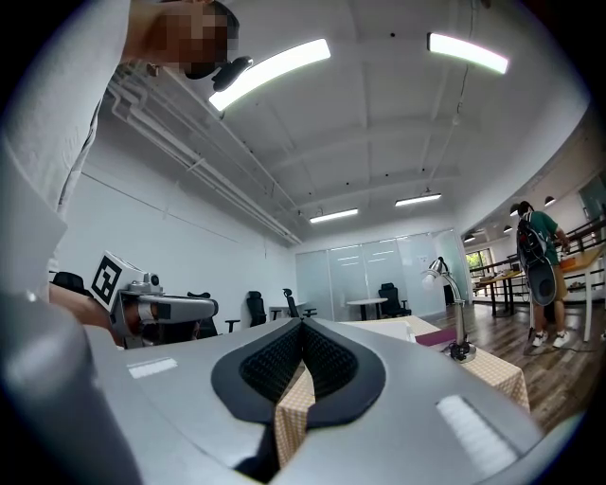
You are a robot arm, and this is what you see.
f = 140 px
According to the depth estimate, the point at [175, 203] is 5.4 feet from the camera.
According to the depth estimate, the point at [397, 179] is 9.9 feet from the camera.
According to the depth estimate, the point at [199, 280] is 5.9 feet from the camera.
